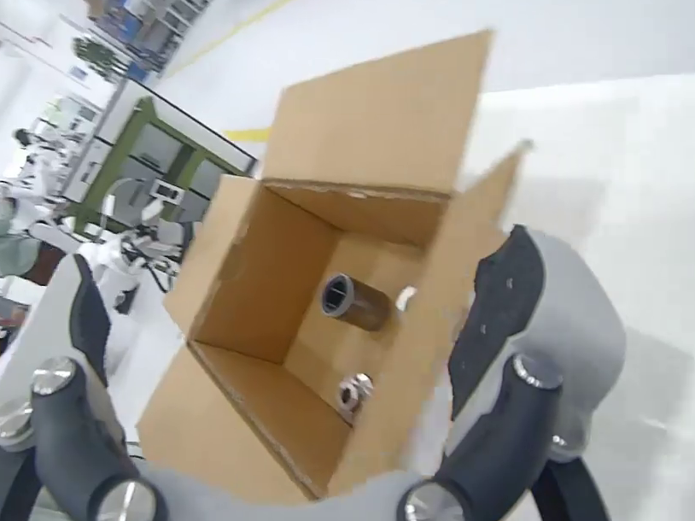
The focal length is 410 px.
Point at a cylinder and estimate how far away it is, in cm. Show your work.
Position in the image: (347, 298)
Edge pixels: (323, 289), (387, 319)
Apparent span = √((387 - 323)² + (319 - 289)²) = 71 px
True span ≈ 8.4 cm
Depth = focal length · true span / apparent span = 410 · 8.4 / 71 = 48.5 cm
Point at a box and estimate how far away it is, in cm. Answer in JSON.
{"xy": [355, 192], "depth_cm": 37.9}
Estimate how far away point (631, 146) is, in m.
0.341
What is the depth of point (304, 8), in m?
3.047
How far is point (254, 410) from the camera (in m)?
0.376
